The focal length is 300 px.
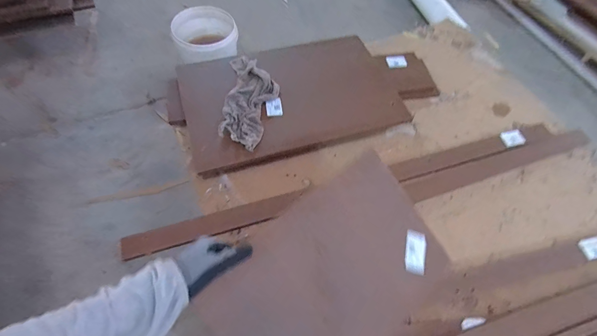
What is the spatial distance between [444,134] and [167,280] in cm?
77.1

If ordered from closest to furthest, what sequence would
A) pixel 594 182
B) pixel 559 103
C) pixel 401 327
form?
pixel 401 327 → pixel 594 182 → pixel 559 103

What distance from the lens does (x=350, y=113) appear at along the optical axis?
2.580ft

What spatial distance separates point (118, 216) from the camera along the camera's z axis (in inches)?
47.79

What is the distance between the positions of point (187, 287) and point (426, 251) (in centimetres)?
41.9

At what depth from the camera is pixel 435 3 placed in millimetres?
2093

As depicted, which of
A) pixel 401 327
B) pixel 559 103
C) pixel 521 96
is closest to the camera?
pixel 401 327

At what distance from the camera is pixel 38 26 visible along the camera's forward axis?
1377 millimetres

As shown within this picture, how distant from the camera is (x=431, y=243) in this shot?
1.864 feet

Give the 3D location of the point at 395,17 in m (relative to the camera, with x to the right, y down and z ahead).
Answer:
(0.703, -1.085, 2.194)

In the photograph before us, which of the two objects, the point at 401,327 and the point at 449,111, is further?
the point at 449,111

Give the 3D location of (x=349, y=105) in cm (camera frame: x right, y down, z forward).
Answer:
(13.3, -16.4, 79.5)

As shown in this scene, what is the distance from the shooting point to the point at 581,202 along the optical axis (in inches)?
29.98

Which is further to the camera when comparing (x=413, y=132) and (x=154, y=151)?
(x=154, y=151)

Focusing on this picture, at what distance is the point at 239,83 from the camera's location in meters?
0.814

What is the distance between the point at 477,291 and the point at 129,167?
135.6 centimetres

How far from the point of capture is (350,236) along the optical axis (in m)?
0.531

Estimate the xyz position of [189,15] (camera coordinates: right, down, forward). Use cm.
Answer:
(-49.1, -68.3, 136.3)

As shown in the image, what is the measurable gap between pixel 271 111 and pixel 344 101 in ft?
0.634

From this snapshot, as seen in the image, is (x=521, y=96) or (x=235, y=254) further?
(x=521, y=96)

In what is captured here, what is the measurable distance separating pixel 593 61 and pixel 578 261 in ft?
5.679

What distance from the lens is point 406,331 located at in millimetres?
531

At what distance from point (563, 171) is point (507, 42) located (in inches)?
62.01
